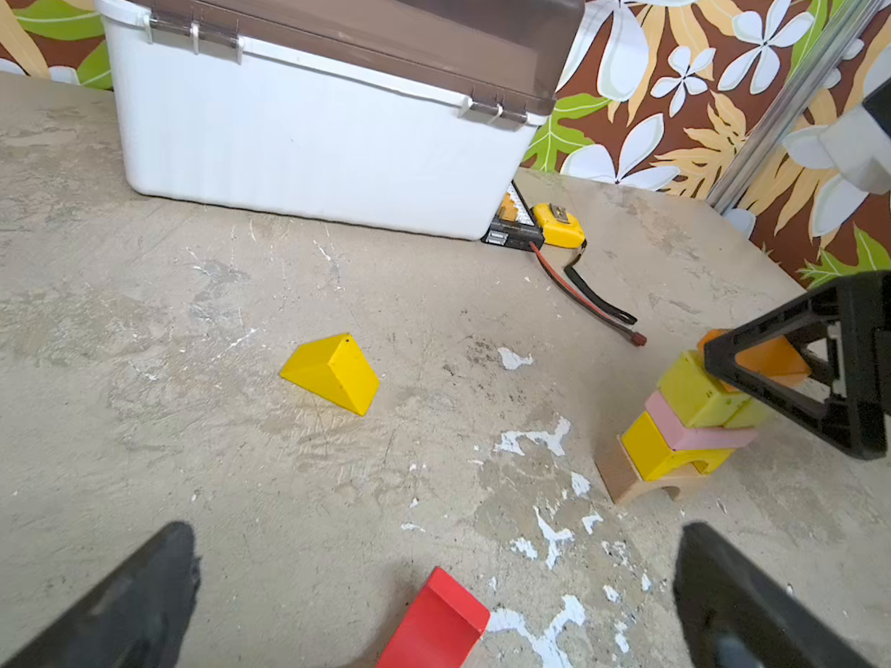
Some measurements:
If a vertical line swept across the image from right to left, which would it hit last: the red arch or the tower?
the red arch
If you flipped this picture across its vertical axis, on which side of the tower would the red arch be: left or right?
right
